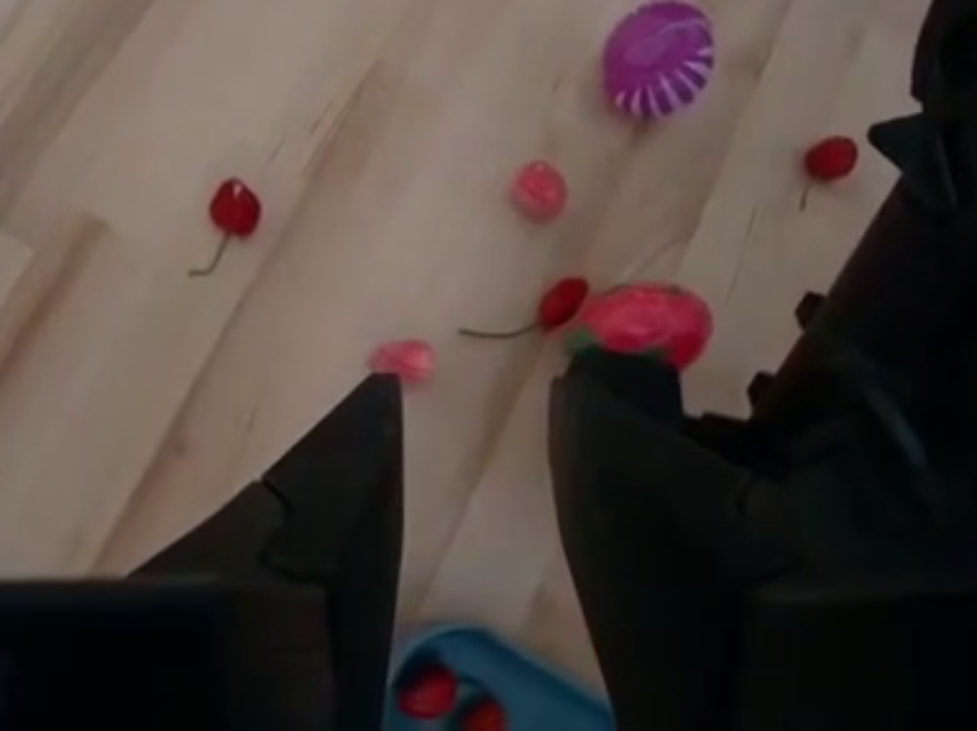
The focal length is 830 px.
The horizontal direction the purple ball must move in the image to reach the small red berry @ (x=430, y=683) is left.
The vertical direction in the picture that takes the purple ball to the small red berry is down.
